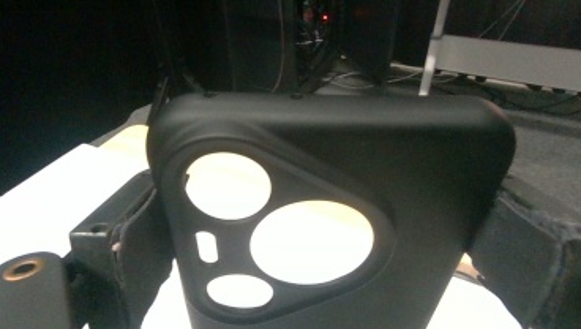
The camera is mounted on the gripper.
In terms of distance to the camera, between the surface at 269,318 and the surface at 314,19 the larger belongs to the surface at 314,19.
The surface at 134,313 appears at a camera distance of 7.3 cm.
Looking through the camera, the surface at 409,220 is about 8.0 cm away.
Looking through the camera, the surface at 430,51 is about 141.6 cm away.
